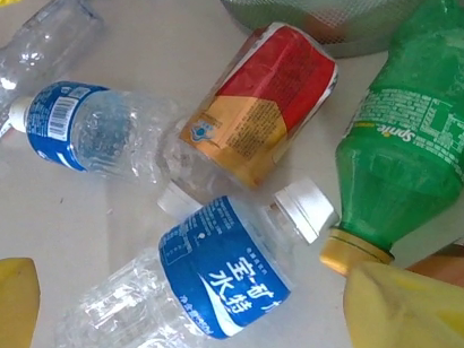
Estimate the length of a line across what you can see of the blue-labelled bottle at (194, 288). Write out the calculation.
True size ~ 5.8 cm
Endpoints: (161, 238), (226, 337)
Size in the image = sqrt((226 - 161)**2 + (337 - 238)**2) = 118 px
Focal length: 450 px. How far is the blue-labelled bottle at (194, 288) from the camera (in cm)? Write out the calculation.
Distance = focal length * true size / size in the image = 450 * 5.8 / 118 = 22.1 cm
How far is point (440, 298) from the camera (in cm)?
7.3
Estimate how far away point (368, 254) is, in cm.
20.6
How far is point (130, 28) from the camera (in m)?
0.414
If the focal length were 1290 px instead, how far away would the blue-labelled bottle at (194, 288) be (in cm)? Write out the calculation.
Distance = focal length * true size / size in the image = 1290 * 5.8 / 118 = 63.4 cm
